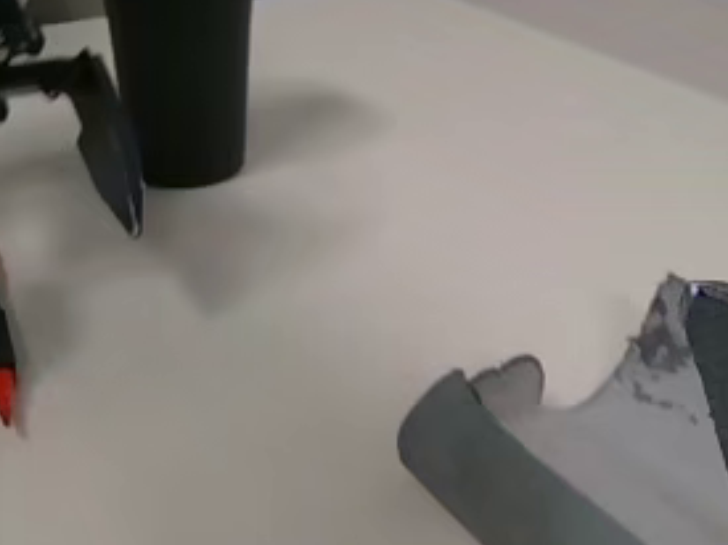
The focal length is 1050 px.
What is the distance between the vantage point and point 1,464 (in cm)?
32.4

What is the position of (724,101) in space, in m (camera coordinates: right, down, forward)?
(0.210, -0.101, 0.652)

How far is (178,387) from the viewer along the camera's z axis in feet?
1.192

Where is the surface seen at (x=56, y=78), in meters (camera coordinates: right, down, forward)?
(-0.117, -0.074, 0.389)

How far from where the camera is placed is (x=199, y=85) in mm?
485

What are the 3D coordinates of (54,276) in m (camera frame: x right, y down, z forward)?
(-0.129, 0.002, 0.426)

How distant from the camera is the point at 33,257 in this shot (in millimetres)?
439

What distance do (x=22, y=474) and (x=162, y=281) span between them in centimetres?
12.5

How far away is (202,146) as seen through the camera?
50.1 cm

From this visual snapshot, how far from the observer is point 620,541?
0.264 meters

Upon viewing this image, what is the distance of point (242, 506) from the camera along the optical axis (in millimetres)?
313

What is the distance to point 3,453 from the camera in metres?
0.328

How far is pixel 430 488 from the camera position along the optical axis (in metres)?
0.319
